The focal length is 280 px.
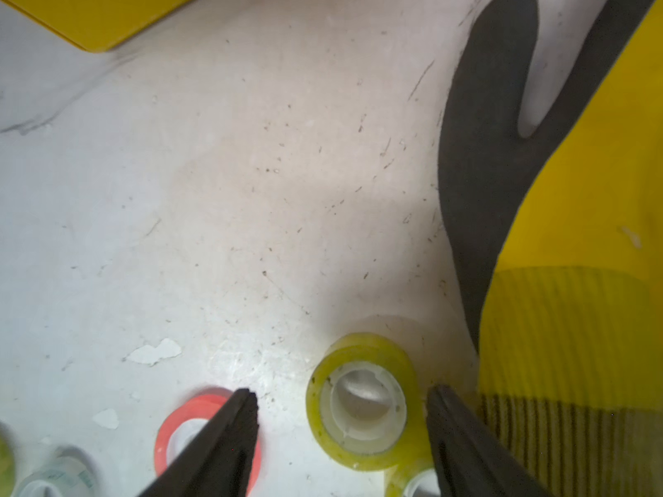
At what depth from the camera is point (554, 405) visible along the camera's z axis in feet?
0.24

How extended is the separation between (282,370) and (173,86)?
155 mm

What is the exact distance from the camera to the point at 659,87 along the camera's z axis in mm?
78

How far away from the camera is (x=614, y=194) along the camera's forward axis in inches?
3.06

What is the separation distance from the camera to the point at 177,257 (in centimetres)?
15.4

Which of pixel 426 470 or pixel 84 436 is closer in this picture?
pixel 426 470

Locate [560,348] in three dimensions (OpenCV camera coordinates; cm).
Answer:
(6.4, 2.6, 7.7)

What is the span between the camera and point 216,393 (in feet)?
0.49

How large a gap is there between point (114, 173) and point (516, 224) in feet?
0.66

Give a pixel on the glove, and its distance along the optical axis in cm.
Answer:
(635, 172), 7.7 cm

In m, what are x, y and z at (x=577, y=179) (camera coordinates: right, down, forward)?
(0.074, -0.020, 0.081)

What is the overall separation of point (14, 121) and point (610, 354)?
1.019ft

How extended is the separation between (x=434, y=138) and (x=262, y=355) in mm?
130

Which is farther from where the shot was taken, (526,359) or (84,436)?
(84,436)

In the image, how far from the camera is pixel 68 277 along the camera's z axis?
0.555 ft

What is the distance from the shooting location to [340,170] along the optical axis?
5.33 inches

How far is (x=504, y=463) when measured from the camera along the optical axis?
6.1 cm

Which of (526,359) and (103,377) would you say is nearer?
(526,359)
